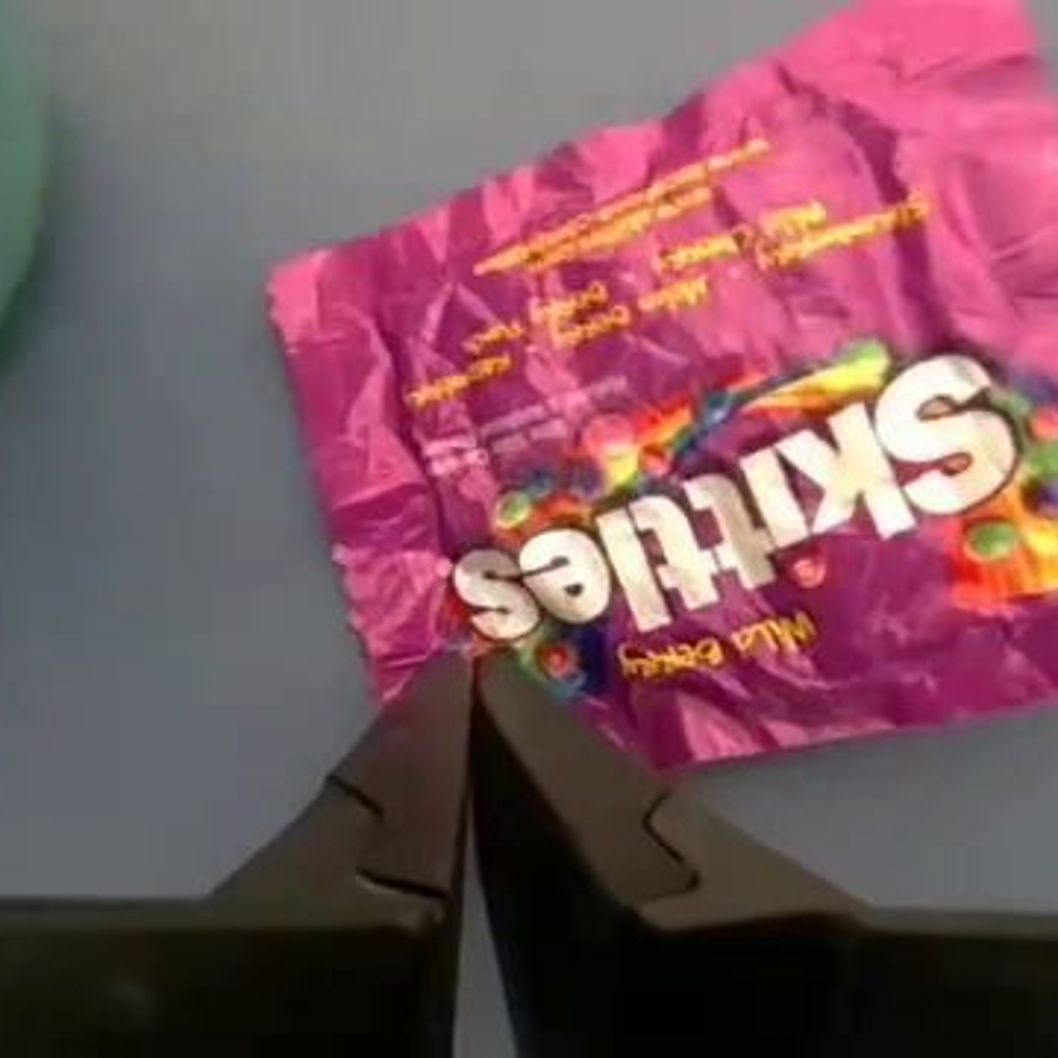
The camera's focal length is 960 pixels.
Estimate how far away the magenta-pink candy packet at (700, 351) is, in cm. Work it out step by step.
Real size ≈ 7.4 cm
Opposite edges: (613, 129), (851, 734)
Size in the image = sqrt((851 - 613)^2 + (734 - 129)^2) = 650 px
Distance = focal length * real size / size in the image = 960 * 7.4 / 650 = 10.9 cm
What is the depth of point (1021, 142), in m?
0.100
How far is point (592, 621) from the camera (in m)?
0.107
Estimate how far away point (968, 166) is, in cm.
10.1
